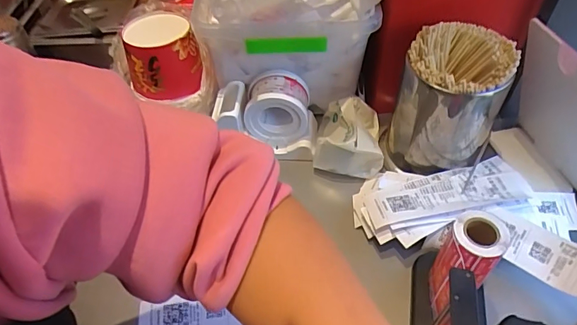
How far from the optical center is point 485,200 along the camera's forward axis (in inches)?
20.25

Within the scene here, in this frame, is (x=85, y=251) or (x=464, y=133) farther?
(x=464, y=133)

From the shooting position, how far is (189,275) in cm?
24.6

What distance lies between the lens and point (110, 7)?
2.568 feet

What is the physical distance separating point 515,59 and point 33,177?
485 millimetres

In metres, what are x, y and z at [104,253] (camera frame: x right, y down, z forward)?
(-0.099, 0.049, 0.225)

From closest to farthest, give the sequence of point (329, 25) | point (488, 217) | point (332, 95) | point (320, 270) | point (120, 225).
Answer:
point (120, 225), point (320, 270), point (488, 217), point (329, 25), point (332, 95)

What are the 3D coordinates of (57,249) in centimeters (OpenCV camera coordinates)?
(-12.0, 4.6, 21.8)

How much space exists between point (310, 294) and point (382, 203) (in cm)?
30.8

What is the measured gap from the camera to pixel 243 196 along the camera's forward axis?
0.248 metres

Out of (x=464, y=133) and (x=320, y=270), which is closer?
(x=320, y=270)

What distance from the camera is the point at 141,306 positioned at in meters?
0.473

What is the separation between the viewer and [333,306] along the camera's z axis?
9.21 inches

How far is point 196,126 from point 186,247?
0.245ft

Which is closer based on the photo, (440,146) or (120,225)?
(120,225)

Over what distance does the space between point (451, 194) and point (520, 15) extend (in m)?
0.302

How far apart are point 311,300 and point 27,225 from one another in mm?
147

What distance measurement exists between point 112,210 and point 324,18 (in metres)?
0.405

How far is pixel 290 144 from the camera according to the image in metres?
0.618

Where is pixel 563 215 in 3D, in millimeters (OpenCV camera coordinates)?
(358, 70, 545)

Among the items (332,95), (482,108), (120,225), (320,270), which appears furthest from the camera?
(332,95)

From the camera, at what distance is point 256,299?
0.247 meters

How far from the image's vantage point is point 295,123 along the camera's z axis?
60.6 cm
